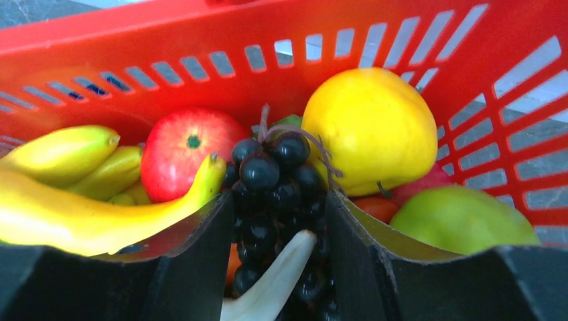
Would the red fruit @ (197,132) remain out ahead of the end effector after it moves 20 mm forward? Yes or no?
Yes.
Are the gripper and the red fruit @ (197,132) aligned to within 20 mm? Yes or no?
No.
